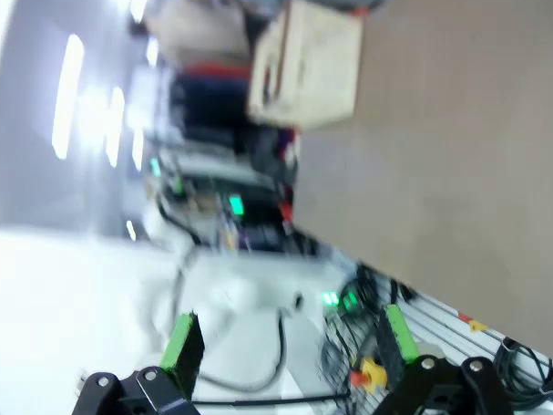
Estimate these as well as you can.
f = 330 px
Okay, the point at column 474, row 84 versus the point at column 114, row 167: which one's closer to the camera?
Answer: Should be the point at column 474, row 84.
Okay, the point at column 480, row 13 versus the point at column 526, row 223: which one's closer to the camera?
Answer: Should be the point at column 526, row 223.
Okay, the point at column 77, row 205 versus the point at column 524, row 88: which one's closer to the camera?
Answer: Should be the point at column 524, row 88.
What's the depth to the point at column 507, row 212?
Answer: 281 mm.
